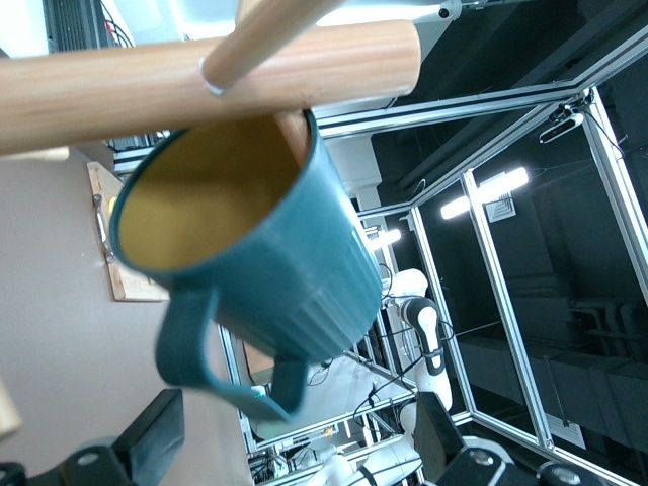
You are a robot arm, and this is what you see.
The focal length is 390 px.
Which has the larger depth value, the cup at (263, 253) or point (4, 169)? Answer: Point (4, 169).
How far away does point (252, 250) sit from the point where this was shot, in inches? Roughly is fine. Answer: 5 in.
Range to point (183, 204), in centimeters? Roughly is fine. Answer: 15 cm.
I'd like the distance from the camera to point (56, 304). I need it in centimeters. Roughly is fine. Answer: 45 cm.
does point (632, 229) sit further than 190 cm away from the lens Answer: Nope.
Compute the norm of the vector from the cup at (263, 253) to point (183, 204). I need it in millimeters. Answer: 53 mm.
